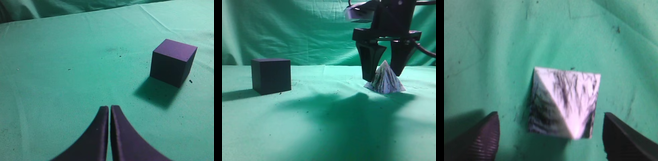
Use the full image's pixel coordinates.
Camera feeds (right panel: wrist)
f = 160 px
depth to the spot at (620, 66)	6.6 inches.
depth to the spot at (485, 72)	6.0 inches.
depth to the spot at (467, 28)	5.8 inches.
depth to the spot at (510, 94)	6.1 inches.
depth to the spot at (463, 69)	5.9 inches.
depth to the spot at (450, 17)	5.7 inches.
